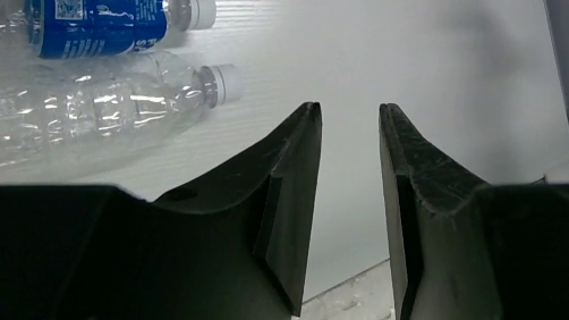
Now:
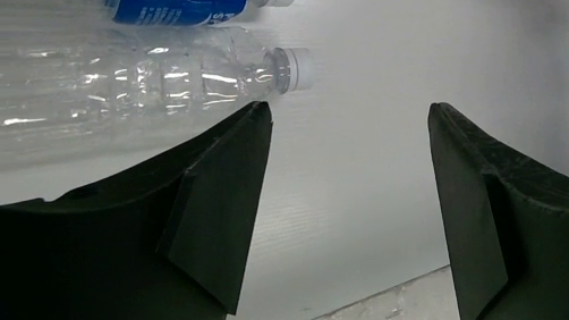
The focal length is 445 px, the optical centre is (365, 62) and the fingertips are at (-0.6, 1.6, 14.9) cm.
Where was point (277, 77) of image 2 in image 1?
[205, 93]
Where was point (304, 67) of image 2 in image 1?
[230, 81]
